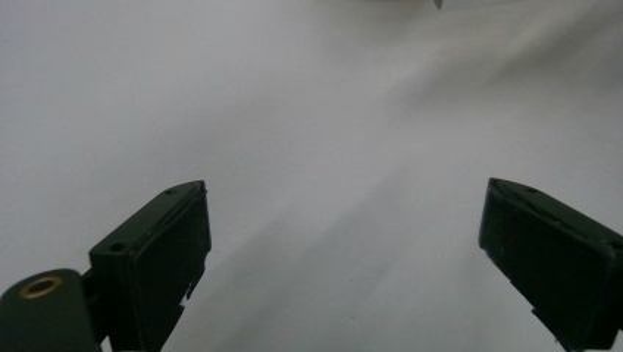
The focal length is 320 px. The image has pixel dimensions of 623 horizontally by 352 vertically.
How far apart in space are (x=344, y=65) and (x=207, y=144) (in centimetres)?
8.7

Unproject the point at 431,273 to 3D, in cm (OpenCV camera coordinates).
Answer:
(4.7, 3.9, 12.6)

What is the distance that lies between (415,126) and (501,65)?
0.239 feet

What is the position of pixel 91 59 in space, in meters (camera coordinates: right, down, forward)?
(-0.121, -0.064, 0.174)

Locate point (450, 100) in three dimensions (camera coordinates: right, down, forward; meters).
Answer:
(0.073, -0.040, 0.168)

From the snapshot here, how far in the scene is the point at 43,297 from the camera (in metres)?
0.056

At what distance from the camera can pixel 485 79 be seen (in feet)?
0.577

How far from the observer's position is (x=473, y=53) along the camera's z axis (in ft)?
0.609

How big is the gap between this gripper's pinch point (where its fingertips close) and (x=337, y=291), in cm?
3.8

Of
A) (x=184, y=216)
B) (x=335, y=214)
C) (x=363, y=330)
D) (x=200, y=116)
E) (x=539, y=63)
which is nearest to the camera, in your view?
(x=184, y=216)

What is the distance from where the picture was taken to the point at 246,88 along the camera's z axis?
167 millimetres

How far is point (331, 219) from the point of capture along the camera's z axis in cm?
13.6

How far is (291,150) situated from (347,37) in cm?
8.5

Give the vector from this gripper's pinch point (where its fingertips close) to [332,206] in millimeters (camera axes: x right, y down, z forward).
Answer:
(-1, 6, 25)

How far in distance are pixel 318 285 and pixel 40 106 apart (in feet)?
0.533

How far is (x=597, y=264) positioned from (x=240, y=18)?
201 millimetres

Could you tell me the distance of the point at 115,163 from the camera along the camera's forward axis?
145 millimetres

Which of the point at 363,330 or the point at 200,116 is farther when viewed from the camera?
the point at 200,116

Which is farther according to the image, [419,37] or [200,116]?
[419,37]

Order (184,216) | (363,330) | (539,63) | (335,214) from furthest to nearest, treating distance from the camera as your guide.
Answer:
(539,63)
(335,214)
(363,330)
(184,216)

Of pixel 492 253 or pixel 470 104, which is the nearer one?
pixel 492 253

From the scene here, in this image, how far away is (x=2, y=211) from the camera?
0.436ft

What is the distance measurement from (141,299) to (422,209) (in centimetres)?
11.3

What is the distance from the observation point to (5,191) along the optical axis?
137 millimetres

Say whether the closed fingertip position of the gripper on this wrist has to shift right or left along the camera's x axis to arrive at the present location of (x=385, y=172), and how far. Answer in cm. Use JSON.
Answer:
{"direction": "right", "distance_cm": 2.4}

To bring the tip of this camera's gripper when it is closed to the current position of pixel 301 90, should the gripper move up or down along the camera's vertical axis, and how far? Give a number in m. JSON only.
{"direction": "up", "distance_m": 0.053}

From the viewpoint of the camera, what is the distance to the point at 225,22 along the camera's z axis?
19.1 centimetres
